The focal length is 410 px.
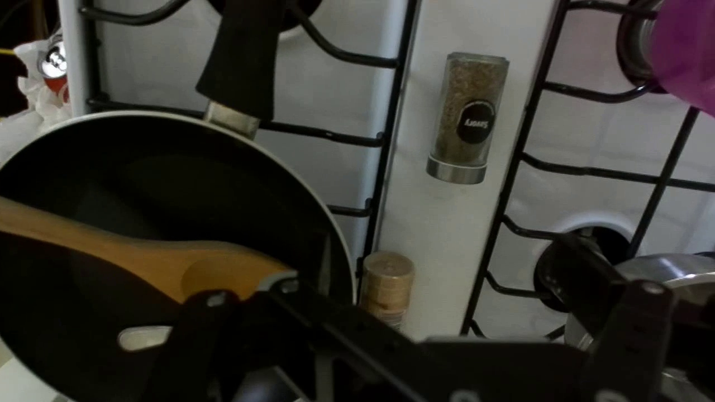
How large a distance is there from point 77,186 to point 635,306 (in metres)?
0.335

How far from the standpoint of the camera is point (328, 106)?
34.6cm

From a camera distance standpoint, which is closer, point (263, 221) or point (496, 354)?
point (496, 354)

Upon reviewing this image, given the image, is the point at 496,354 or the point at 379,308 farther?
the point at 379,308

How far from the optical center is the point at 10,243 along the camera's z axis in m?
0.293

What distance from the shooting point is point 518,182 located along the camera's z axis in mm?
368

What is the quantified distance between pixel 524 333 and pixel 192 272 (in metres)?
0.339

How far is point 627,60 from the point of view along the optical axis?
32.9 cm

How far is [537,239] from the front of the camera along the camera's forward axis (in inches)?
15.60

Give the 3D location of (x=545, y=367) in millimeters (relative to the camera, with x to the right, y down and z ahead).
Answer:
(40, 35, 88)

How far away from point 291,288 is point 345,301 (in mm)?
200

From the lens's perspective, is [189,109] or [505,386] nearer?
[505,386]

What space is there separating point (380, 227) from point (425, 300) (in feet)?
0.302

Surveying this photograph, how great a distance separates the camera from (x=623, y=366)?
3.09 inches

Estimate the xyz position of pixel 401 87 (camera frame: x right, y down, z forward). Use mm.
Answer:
(32, -91, 324)

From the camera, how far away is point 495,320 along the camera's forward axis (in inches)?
16.82

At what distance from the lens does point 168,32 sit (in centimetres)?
31.3

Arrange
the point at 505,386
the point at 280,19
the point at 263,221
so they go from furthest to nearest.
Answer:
the point at 263,221, the point at 280,19, the point at 505,386

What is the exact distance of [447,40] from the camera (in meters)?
0.310

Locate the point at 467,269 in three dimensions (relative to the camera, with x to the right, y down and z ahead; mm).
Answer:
(102, 64, 389)

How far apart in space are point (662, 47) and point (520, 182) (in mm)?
139

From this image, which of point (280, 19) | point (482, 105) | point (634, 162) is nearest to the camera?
point (280, 19)

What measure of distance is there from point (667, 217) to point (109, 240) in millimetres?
481
